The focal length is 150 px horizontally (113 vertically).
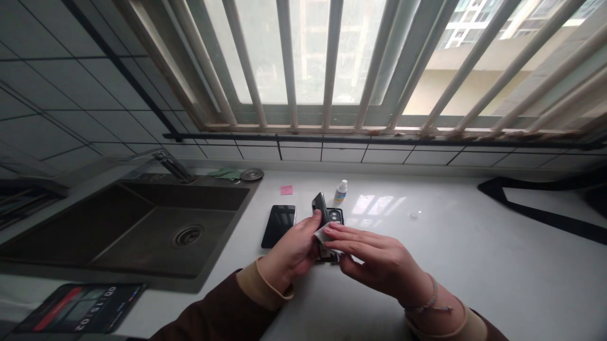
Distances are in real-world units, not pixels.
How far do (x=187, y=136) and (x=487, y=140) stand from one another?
95.3 cm

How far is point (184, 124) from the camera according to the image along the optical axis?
48.5cm

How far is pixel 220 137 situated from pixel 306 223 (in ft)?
1.55

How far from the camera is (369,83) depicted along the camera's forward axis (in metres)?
0.37

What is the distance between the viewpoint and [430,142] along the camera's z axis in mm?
477

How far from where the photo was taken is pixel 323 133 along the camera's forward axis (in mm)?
486

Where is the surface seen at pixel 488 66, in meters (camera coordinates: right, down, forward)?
(1.216, -0.941, 1.027)

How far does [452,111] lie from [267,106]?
1494 millimetres

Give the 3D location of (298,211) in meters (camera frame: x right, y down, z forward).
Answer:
(-0.027, 0.155, 0.434)

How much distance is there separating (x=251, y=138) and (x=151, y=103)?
0.969ft

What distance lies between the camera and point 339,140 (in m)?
0.51

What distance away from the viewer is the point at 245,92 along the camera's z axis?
4.95 metres

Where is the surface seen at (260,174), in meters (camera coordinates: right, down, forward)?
(-0.184, 0.018, 0.591)

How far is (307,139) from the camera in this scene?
50.5 cm

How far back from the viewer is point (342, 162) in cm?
56.8

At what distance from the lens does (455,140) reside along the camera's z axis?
18.44 inches

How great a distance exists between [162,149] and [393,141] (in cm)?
71.1
